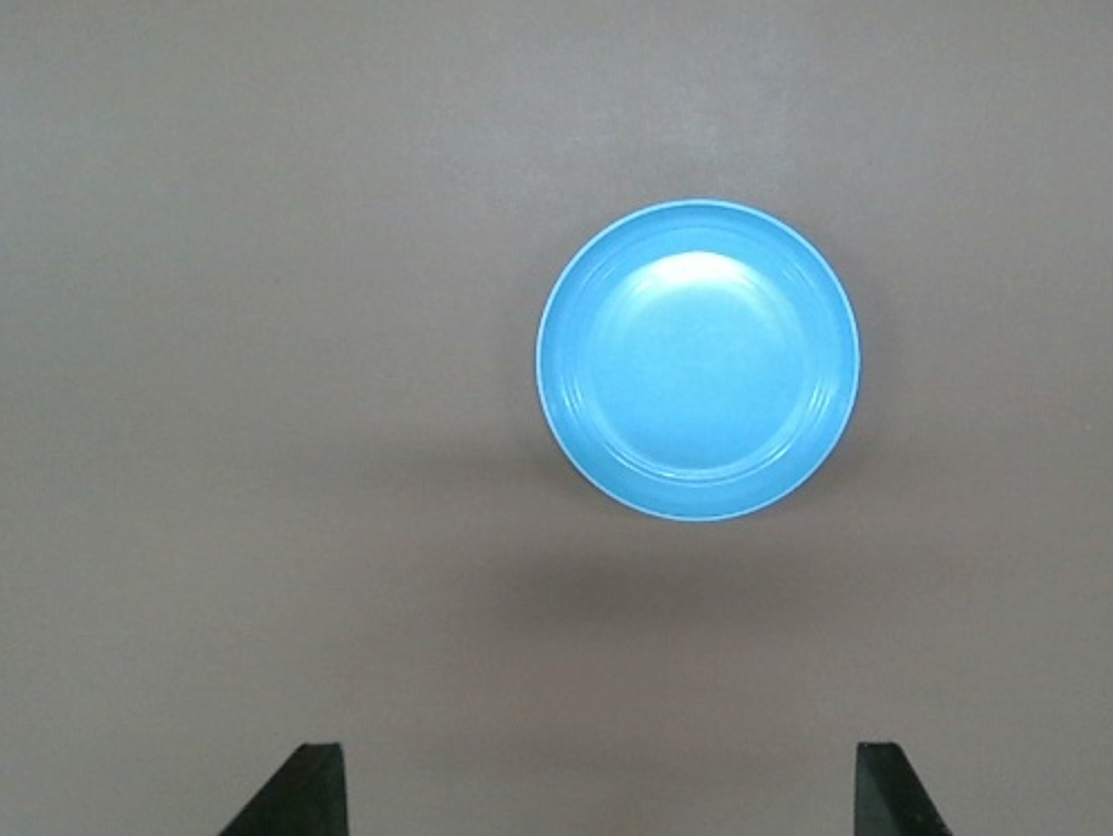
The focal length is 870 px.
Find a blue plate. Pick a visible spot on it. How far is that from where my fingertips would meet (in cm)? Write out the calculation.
Where the fingertips would meet: at (603, 762), depth ≈ 16.4 cm
Blue plate: at (700, 358), depth ≈ 54.8 cm
Forward = object depth - fingertip depth = 54.8 - 16.4 = 38.4 cm
Right of the fingertips ≈ 3.8 cm
Down from the fingertips ≈ -11.0 cm
Total distance = √(forward² + right² + down²) = √(38.4² + 3.8² + (-11.0)²) = 40.1 cm
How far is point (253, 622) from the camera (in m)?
0.588
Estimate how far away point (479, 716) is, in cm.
60.0
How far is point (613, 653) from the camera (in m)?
0.591
